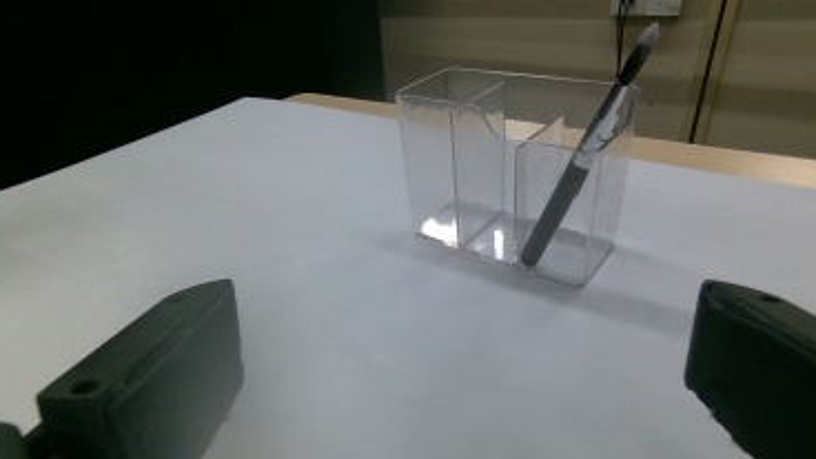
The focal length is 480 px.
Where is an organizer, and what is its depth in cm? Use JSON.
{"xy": [513, 143], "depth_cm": 25.2}
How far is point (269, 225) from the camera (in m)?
0.377
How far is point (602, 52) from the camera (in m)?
1.377
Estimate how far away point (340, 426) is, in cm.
21.9
